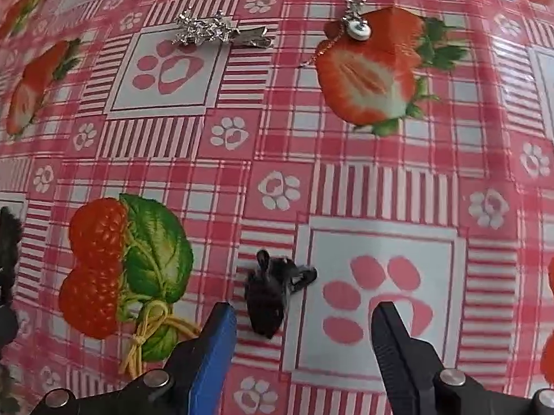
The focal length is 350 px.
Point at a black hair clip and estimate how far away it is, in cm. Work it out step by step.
Location: (269, 286)
Edge pixels: (260, 334), (289, 258)
Span in the image = sqrt((289 - 260)^2 + (334 - 258)^2) = 81 px
Actual span ≈ 3.5 cm
Distance from the camera = focal length * actual span / span in the image = 350 * 3.5 / 81 = 15.1 cm
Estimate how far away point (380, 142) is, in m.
0.154
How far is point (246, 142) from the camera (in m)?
0.163
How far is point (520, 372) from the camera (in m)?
0.127
